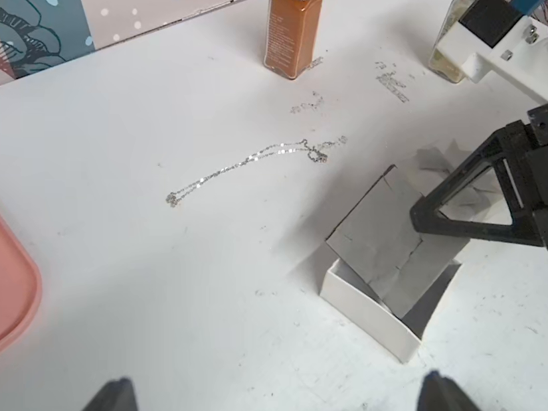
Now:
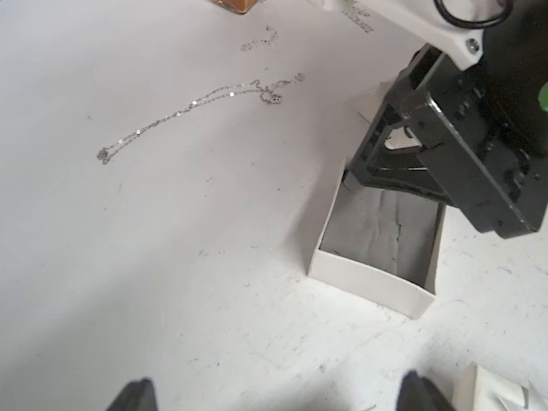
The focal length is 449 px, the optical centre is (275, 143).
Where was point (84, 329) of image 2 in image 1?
[155, 353]
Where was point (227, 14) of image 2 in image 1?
[278, 79]
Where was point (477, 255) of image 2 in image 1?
[505, 314]
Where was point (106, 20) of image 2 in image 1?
[173, 79]
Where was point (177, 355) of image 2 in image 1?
[236, 383]
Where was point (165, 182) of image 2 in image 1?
[225, 227]
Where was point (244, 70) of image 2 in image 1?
[293, 130]
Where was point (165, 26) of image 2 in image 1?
[224, 86]
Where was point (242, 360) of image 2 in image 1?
[293, 393]
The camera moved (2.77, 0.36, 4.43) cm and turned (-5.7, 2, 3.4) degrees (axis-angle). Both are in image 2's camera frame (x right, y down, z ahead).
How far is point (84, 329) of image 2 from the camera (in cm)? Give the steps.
Same point in image 1: (155, 353)
Lens distortion: small, but non-square pixels can throw off triangulation
Depth by eye ≈ 25.3 cm
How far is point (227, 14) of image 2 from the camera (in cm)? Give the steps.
Same point in image 1: (278, 79)
Lens distortion: small, but non-square pixels can throw off triangulation
Depth by eye ≈ 43.0 cm
